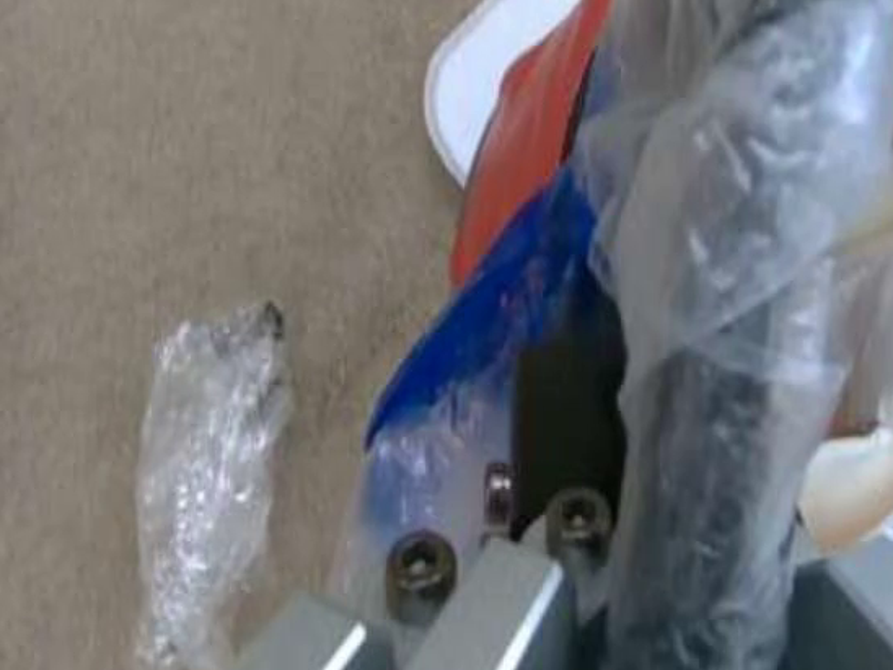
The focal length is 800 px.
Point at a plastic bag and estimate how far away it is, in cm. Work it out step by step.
Location: (219, 406)
Opposite edges: (138, 494), (268, 518)
Span in pixels = sqrt((268 - 138)**2 + (518 - 494)**2) = 132 px
True span ~ 6.0 cm
Depth = focal length * true span / span in pixels = 800 * 6.0 / 132 = 36.4 cm
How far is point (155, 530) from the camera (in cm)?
36.3
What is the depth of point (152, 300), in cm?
40.7
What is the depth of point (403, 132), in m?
0.464
